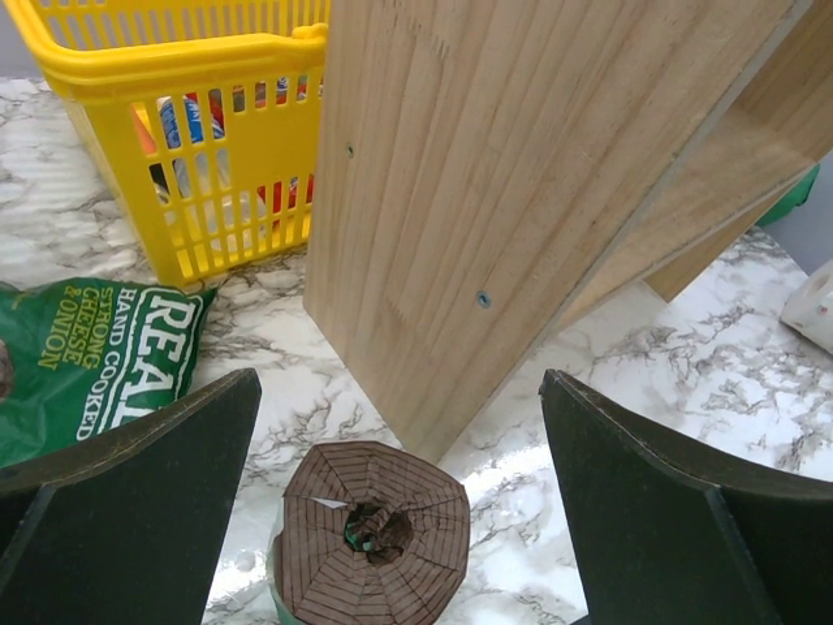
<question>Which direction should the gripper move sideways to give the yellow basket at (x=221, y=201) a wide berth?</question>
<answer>Right</answer>
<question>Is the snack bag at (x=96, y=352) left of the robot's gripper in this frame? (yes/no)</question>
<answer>Yes</answer>
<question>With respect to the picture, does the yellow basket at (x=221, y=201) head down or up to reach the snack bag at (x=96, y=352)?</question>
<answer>Down</answer>
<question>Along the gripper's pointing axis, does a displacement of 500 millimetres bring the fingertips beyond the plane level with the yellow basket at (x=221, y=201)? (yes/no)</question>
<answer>Yes</answer>
